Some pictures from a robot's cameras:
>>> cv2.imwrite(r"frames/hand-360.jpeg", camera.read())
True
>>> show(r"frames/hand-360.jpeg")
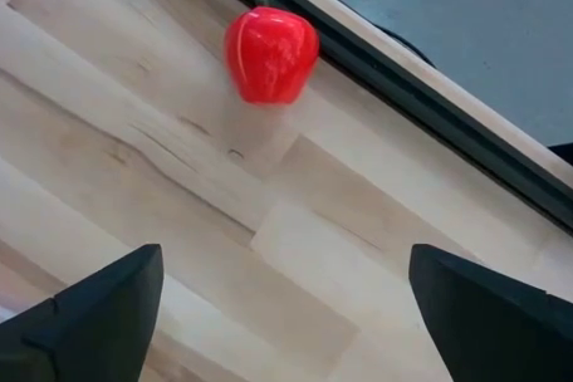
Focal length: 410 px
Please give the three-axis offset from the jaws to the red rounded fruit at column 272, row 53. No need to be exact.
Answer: left: 4 millimetres / up: 48 millimetres / forward: 159 millimetres
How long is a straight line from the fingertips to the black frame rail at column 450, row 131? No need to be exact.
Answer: 215 millimetres
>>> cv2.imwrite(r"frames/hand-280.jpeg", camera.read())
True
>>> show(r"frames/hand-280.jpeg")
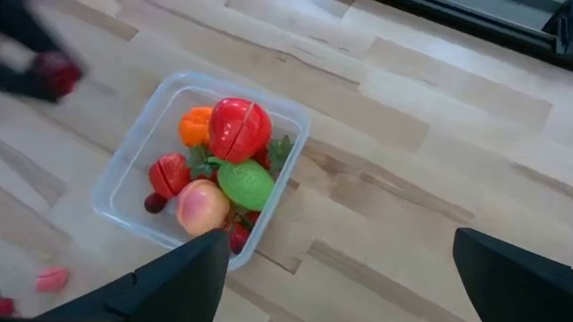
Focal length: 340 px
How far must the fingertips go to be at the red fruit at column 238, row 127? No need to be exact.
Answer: 228 millimetres
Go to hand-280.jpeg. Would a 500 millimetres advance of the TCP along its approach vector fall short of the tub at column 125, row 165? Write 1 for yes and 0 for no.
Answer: 0
